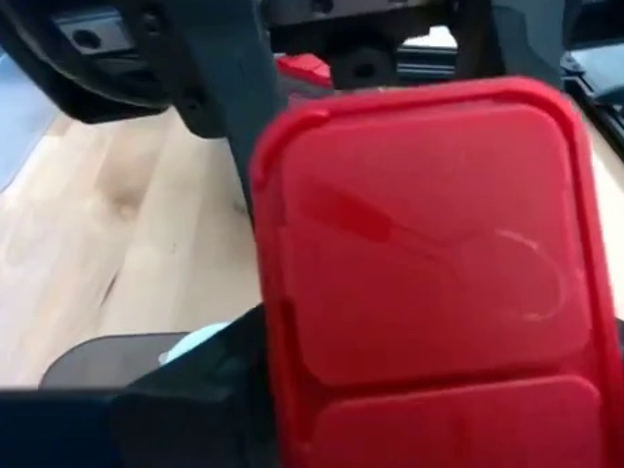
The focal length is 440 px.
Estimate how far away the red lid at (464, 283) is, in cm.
6.2
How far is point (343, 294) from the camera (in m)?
0.06
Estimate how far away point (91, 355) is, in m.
0.20
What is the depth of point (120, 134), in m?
0.43
